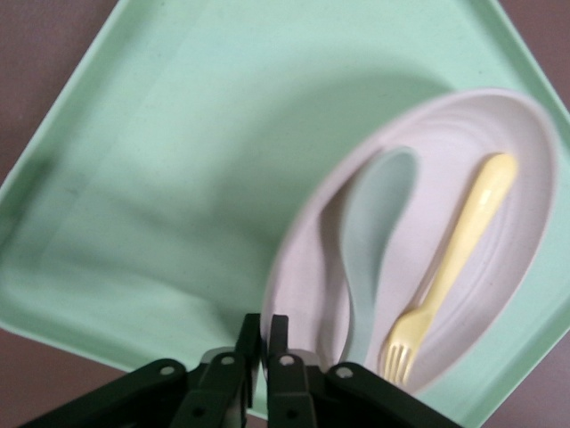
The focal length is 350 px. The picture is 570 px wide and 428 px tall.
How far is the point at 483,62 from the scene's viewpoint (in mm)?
192

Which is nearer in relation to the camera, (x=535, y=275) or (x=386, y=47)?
(x=386, y=47)

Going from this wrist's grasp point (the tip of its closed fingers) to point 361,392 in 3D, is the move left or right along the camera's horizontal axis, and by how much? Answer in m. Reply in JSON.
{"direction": "right", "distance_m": 0.032}

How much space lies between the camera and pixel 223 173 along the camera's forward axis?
171 millimetres

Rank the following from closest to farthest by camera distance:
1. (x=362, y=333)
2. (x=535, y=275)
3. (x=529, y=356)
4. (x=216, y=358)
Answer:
(x=216, y=358)
(x=362, y=333)
(x=535, y=275)
(x=529, y=356)

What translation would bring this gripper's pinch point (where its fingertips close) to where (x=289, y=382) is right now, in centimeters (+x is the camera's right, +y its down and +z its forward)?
(1.1, -1.3, -6.0)

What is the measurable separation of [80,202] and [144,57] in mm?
71

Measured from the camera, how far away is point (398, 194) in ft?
0.639

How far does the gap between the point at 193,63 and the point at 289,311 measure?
12.5 centimetres

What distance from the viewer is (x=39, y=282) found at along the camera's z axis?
0.161 metres

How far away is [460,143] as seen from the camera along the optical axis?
0.639 feet

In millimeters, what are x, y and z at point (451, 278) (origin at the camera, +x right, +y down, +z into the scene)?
(104, 39, 218)

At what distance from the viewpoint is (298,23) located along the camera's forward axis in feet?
0.520

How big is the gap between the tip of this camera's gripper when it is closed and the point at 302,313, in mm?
27

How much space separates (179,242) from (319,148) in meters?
0.087

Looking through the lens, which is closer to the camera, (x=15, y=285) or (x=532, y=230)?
(x=15, y=285)

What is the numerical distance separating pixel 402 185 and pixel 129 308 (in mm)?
161

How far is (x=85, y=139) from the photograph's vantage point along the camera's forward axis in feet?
0.488

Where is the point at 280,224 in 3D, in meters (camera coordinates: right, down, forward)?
(-0.004, 0.003, 0.189)

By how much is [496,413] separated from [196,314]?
298 mm

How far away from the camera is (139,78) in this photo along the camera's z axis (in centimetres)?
14.7

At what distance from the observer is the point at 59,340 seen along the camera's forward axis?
0.167 metres

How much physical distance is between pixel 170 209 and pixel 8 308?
8.5cm

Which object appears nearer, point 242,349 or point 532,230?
point 242,349

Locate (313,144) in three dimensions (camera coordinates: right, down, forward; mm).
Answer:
(14, -38, 180)

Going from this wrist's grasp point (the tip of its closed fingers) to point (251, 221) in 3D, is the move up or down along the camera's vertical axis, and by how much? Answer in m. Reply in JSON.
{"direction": "up", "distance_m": 0.060}

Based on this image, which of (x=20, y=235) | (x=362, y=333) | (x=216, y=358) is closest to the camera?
(x=216, y=358)
